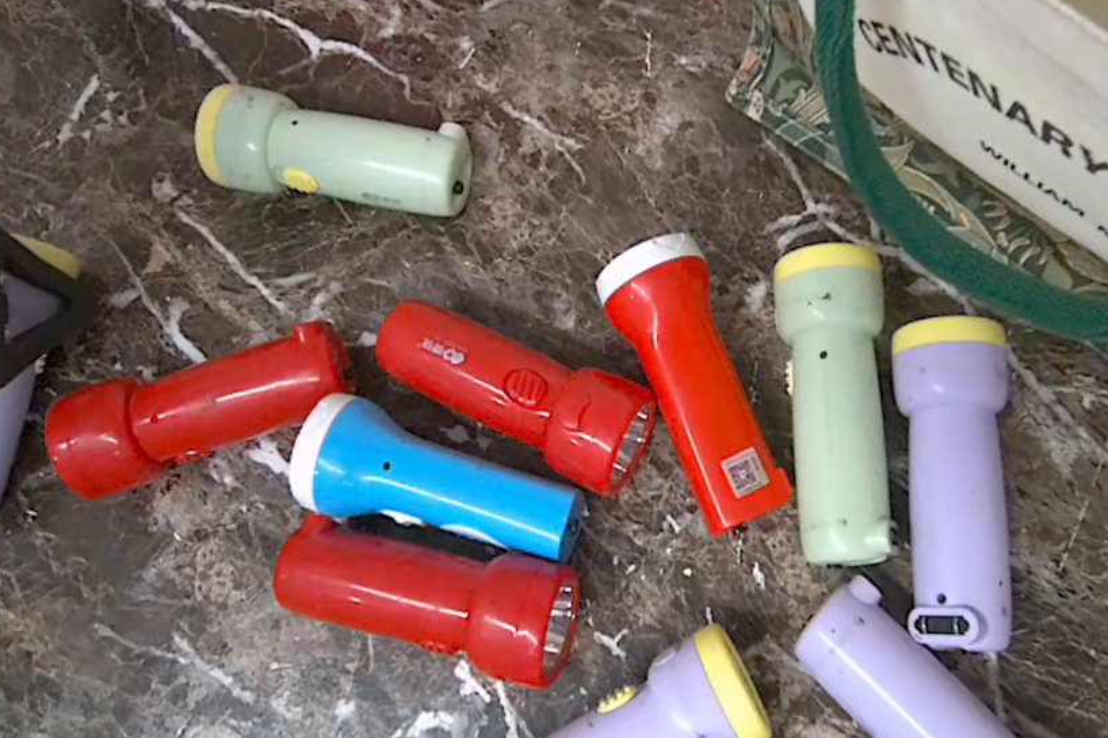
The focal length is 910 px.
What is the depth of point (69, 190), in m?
0.464
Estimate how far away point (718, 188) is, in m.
0.434
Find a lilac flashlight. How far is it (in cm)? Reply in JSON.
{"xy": [683, 723], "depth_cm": 33.2}
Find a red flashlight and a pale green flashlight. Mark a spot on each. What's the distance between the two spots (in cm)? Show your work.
Red flashlight: pixel (123, 429), depth ≈ 38.5 cm
Pale green flashlight: pixel (267, 148), depth ≈ 41.9 cm
Difference across the image ≈ 12.7 cm
Depth difference = 41.9 - 38.5 = 3.4 cm
Straight-line distance = √(difference across the image² + depth difference²) = √(12.7² + 3.4²) = 13.1 cm
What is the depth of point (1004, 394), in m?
0.361
